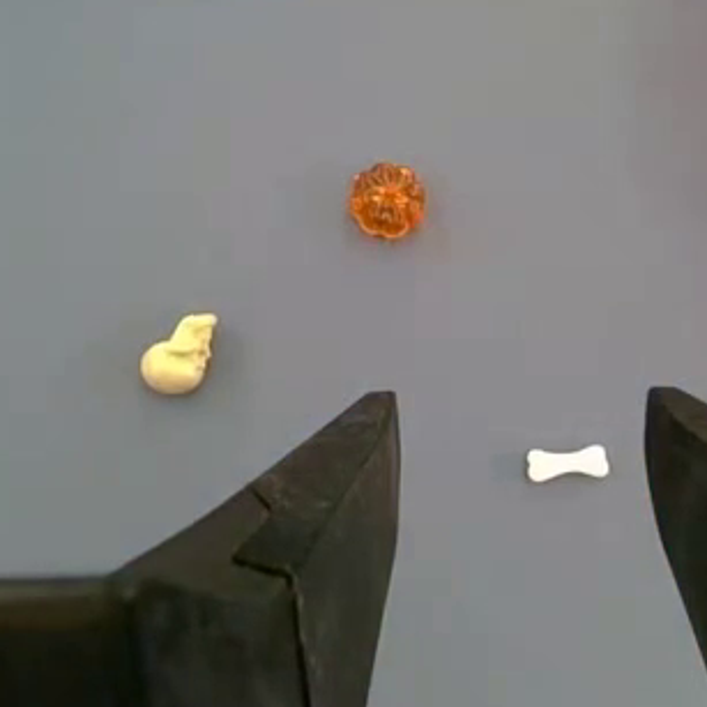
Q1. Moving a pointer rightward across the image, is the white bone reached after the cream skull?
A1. yes

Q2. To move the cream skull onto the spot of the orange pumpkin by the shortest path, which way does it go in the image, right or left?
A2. right

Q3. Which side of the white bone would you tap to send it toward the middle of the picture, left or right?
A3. right

